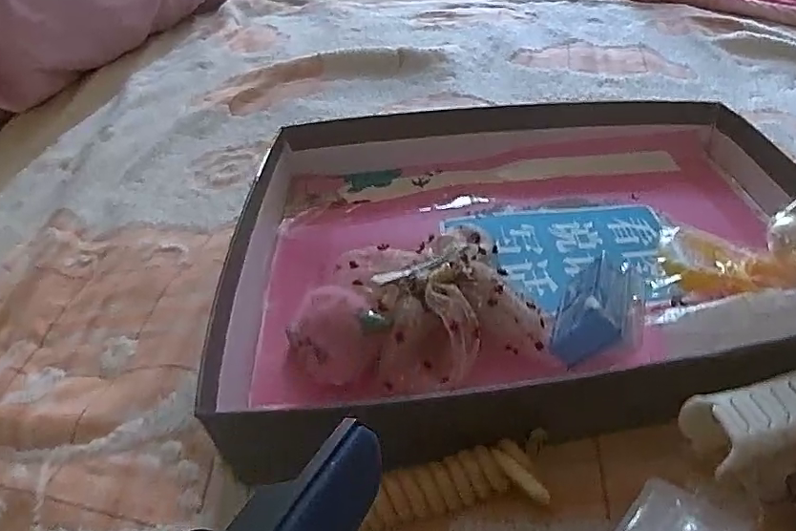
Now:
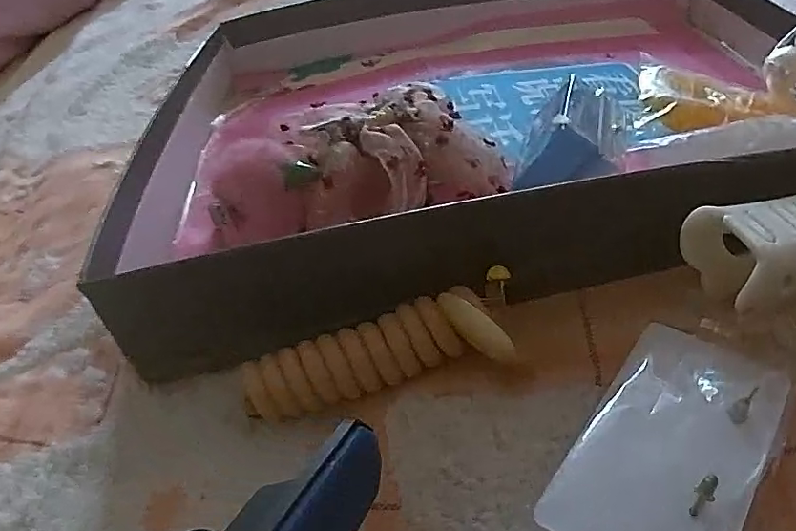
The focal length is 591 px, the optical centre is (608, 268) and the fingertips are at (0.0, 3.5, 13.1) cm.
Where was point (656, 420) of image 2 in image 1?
out of view
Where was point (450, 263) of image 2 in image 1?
[502, 423]
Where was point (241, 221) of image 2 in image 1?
[324, 360]
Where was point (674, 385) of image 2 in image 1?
[663, 530]
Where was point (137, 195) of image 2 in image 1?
[226, 319]
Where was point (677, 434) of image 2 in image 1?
out of view
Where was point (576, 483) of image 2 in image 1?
out of view
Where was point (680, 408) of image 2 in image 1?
out of view
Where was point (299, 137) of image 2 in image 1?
[369, 282]
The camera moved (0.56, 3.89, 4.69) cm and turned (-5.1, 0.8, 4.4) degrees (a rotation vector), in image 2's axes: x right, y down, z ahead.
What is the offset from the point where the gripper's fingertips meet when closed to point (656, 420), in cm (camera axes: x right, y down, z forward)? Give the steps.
Same point in image 1: out of view, so can't triangulate
Depth by eye ~ 12.7 cm
Right of the camera ~ 1.1 cm
Down from the camera ~ 3.4 cm
From the fingertips = (right, down, depth) - fingertips = (1.1, 3.4, 12.7) - (0.0, 3.5, 13.1) = (1.1, -0.1, -0.4) cm
Would closing now pinch that exact spot? yes
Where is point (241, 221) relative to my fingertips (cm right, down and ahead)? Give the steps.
Same point in image 1: (324, 360)
Lens distortion: too large to triangulate
Depth by eye ~ 15.4 cm
Right of the camera ~ -11.1 cm
Down from the camera ~ -1.4 cm
From the fingertips = (right, down, depth) - fingertips = (-11.1, -1.4, 15.4) - (0.0, 3.5, 13.1) = (-11.1, -4.9, 2.3) cm
Would closing now pinch that exact spot? no
